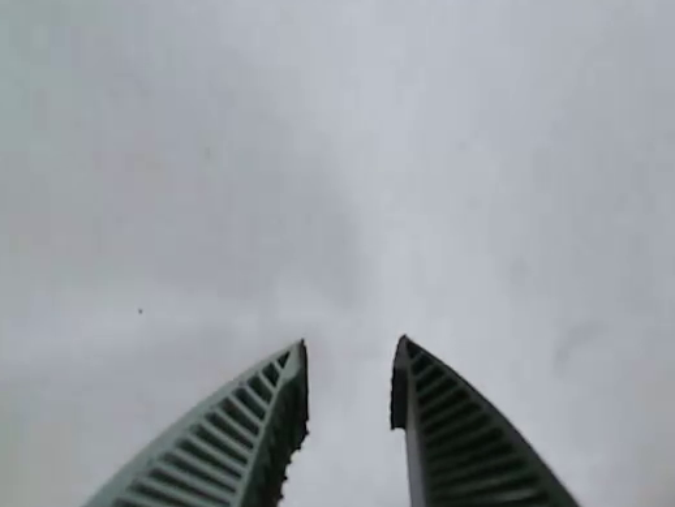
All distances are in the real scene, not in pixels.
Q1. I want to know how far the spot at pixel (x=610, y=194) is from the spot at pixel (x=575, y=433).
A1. ~0.059 metres

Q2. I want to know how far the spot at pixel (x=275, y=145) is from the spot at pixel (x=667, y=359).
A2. ~0.109 metres

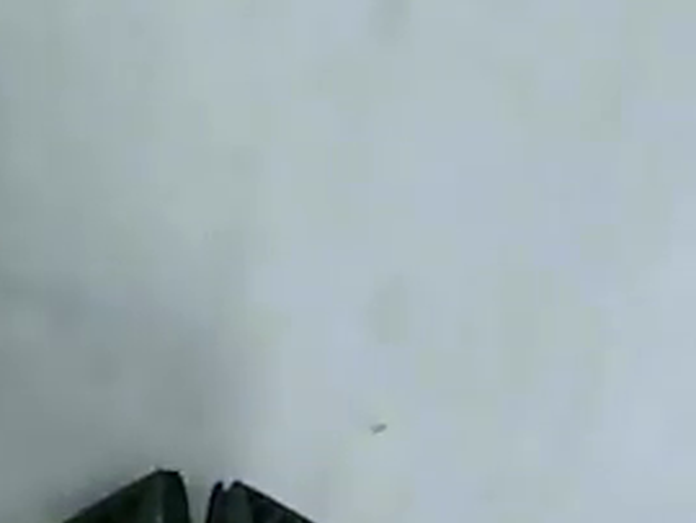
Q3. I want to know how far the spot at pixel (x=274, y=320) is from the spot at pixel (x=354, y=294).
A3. ~0.010 metres

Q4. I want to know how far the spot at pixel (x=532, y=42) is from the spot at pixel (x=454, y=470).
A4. ~0.053 metres

